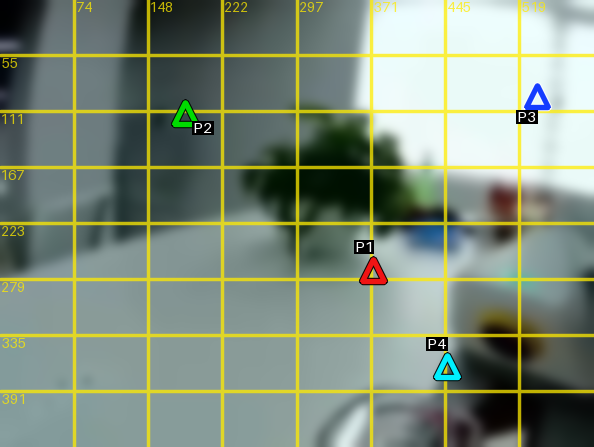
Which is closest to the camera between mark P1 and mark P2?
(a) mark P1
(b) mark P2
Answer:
a
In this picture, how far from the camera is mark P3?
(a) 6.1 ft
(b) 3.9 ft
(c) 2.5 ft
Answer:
a
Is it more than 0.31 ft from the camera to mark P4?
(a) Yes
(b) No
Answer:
a
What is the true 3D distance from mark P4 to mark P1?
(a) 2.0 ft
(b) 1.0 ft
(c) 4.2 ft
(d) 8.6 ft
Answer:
a
